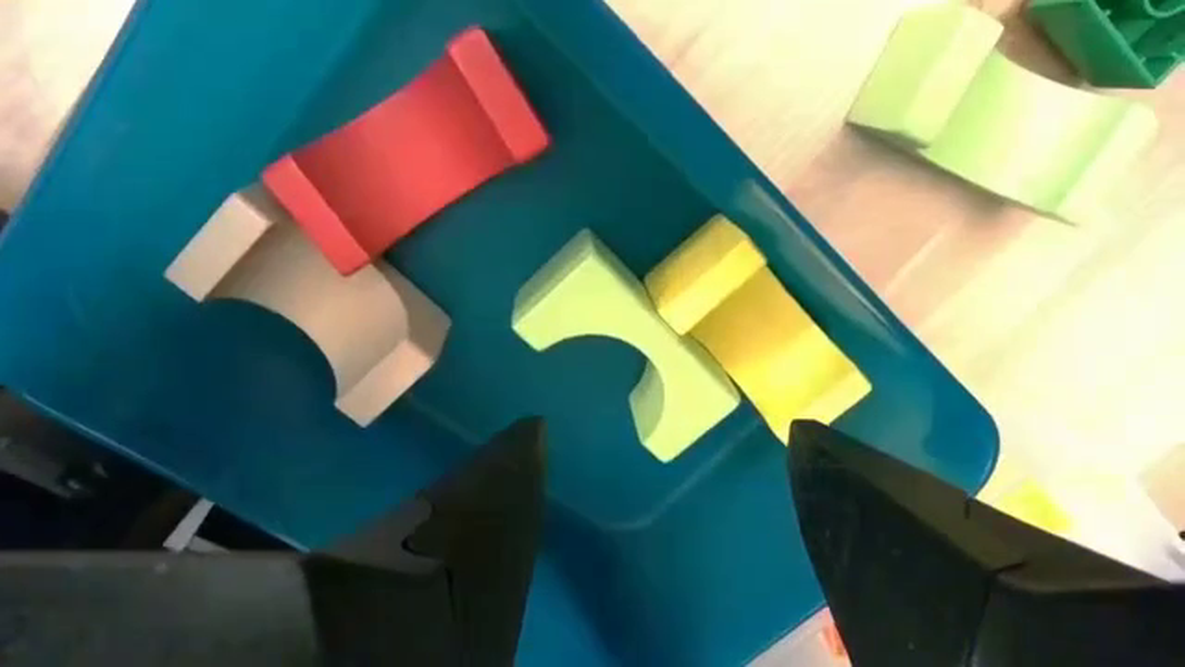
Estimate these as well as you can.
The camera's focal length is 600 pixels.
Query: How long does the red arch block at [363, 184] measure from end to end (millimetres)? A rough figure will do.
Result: Roughly 60 mm
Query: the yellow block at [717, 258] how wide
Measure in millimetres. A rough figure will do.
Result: Roughly 29 mm
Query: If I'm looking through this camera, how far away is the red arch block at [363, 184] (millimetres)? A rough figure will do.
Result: Roughly 140 mm
